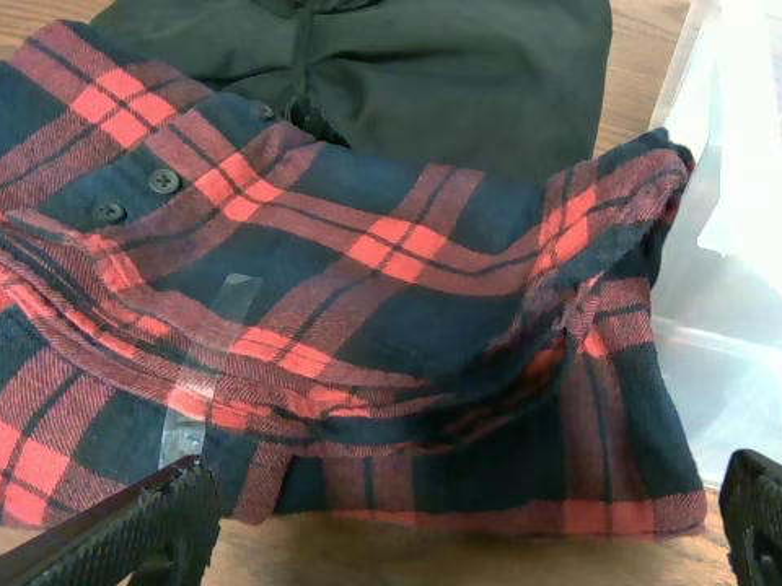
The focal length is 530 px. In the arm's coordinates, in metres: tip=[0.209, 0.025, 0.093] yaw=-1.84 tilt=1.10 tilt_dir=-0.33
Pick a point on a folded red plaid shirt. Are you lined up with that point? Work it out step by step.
Folded red plaid shirt: at (310, 310)
Spot straight below the gripper: (419, 575)
Error right in the image ≈ -0.045 m
Error up in the image ≈ 0.077 m
Image right, in the arm's axes = (cos(yaw), sin(yaw)) = (cos(-1.84), sin(-1.84)) = (-0.266, -0.964)
Image up, in the arm's axes = (-sin(yaw), cos(yaw)) = (0.964, -0.266)
Move = error right × image right + error up × image up = -0.045 × (-0.266, -0.964) + 0.077 × (0.964, -0.266) = (0.086, 0.023) m
Target = tip + move = (0.209, 0.025) + (0.086, 0.023) = (0.295, 0.048) m
Length of the move = √(0.086² + 0.023²) = 0.089 m
Lined up (within 0.02 m)? 0.089 ≥ 0.02, so no
